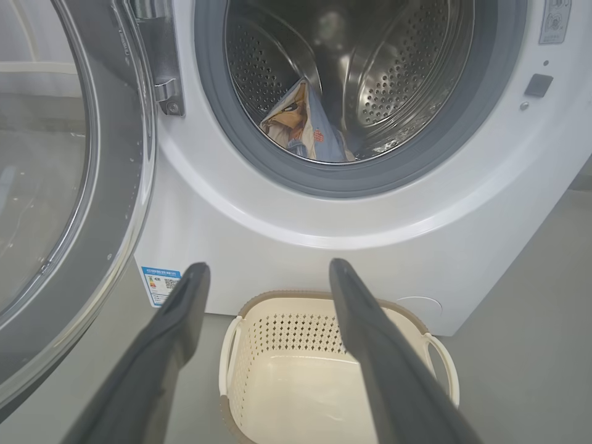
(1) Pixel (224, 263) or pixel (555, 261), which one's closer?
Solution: pixel (224, 263)
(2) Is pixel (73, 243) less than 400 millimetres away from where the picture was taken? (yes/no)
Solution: Yes.
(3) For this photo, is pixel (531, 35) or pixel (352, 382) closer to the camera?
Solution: pixel (531, 35)
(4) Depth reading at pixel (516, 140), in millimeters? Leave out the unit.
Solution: 337
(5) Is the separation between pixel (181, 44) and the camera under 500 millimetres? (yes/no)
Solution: Yes.
